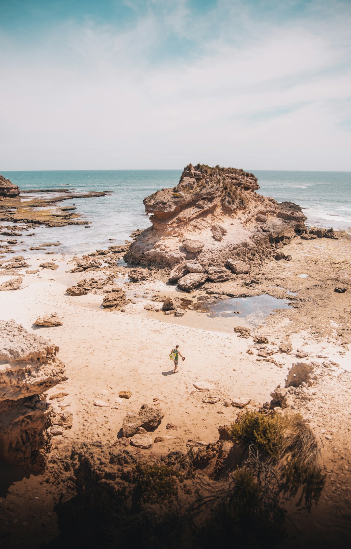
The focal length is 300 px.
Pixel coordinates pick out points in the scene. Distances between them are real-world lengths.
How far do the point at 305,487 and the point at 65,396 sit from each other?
598cm

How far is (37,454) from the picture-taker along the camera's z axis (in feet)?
19.7

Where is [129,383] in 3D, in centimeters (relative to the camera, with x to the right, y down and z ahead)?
(-134, 318, 861)

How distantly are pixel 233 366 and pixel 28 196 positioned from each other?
229 feet

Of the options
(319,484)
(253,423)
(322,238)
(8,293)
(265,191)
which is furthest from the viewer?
(265,191)

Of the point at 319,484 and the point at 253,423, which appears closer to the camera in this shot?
the point at 319,484

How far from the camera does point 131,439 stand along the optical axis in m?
6.41

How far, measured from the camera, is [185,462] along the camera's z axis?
569 cm

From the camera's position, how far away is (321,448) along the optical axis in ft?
18.6

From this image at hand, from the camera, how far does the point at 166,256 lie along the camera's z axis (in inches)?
746

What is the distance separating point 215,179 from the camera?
23547 millimetres

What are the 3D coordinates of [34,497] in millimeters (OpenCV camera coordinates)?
(-2598, 4133, 5457)

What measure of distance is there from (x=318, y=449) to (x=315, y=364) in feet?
12.8

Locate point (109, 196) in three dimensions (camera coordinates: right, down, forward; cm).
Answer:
(-1570, -1868, 7044)

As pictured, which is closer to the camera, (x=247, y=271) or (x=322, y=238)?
(x=247, y=271)

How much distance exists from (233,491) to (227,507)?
26cm

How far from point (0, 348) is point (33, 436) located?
205 cm

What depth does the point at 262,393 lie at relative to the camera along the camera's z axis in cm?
823

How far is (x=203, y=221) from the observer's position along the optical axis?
2084 centimetres

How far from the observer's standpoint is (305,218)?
91.7 feet

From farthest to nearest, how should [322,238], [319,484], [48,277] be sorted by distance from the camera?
[322,238] > [48,277] > [319,484]

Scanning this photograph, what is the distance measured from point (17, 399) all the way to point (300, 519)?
5.37 metres

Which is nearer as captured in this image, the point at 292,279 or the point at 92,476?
the point at 92,476
